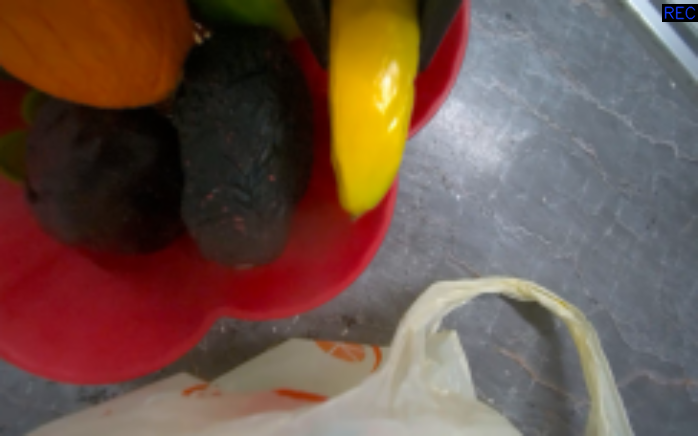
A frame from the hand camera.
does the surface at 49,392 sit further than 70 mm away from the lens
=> Yes.
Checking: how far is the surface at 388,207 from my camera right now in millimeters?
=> I'd estimate 106 mm.
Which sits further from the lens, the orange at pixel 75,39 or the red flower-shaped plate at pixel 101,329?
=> My answer is the red flower-shaped plate.
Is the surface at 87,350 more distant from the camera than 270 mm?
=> No.
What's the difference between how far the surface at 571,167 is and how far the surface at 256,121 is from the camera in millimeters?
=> Around 60 mm, I think.
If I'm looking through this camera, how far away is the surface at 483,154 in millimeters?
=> Depth: 157 mm.
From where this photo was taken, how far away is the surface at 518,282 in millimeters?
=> 159 mm, roughly.
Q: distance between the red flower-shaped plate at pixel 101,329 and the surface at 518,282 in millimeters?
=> 200 mm
